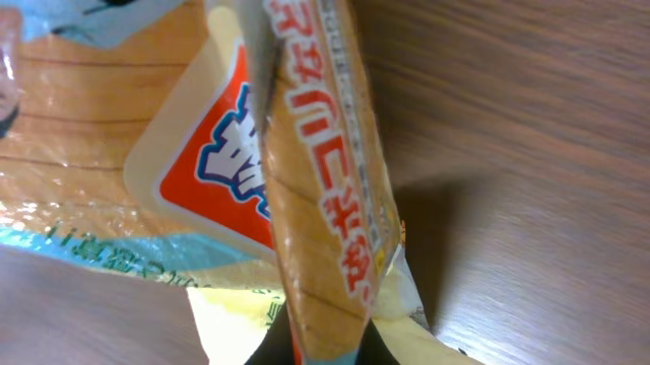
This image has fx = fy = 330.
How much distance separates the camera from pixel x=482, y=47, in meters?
0.11
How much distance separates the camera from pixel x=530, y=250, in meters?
0.11
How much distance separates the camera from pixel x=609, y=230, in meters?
0.11
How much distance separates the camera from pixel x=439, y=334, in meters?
0.12
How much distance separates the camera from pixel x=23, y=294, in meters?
0.15
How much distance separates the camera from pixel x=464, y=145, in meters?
0.11
